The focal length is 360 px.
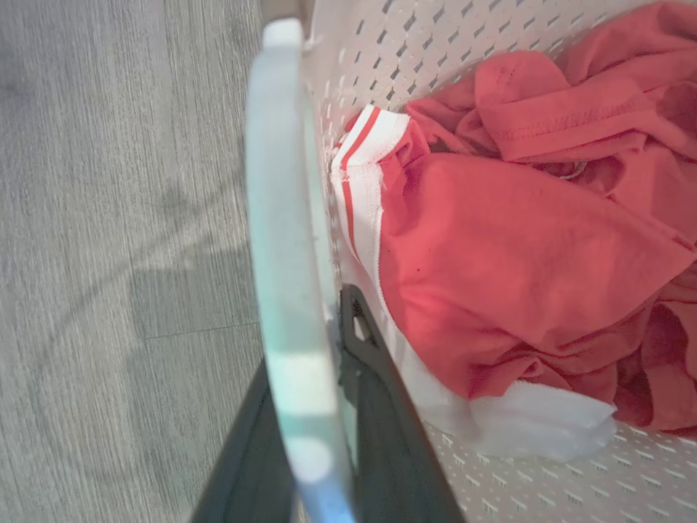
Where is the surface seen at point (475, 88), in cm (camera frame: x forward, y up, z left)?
(16.2, 8.0, -5.8)

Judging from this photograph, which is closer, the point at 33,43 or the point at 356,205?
the point at 356,205

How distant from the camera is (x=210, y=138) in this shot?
0.219 meters

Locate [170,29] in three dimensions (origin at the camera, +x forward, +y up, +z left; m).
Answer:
(0.212, 0.146, 0.111)

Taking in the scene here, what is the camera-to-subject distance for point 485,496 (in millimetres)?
153

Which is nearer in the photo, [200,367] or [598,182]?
[598,182]

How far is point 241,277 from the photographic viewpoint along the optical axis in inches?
8.95

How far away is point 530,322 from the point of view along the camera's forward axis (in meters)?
0.163

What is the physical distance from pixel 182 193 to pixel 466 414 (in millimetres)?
203

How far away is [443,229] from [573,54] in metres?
0.112

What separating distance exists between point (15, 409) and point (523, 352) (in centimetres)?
30.4

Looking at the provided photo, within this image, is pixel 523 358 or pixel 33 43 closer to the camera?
pixel 523 358

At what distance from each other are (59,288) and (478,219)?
0.807 ft

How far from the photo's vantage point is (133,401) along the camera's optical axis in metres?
0.224

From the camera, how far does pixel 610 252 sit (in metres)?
0.160

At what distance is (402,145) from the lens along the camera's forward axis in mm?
164

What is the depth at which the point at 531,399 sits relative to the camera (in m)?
0.166

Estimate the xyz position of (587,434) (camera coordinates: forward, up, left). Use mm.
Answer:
(167, -80, -111)

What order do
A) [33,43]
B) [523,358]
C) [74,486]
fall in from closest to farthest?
[523,358] < [33,43] < [74,486]

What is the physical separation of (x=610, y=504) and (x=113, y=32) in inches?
14.09

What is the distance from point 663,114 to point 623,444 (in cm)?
15.8

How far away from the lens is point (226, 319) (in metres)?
0.228

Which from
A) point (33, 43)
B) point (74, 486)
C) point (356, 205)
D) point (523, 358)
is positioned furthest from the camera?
point (74, 486)
